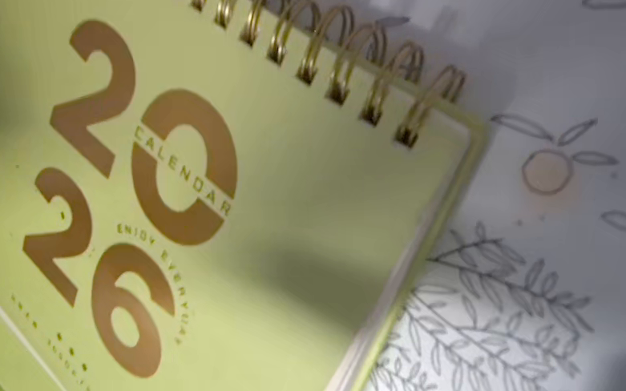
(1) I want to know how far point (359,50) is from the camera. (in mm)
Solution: 119
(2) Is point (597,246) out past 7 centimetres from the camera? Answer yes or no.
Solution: Yes
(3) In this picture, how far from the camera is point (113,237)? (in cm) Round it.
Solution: 15
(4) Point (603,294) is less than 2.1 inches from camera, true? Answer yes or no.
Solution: No
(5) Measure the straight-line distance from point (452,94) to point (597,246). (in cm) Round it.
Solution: 4
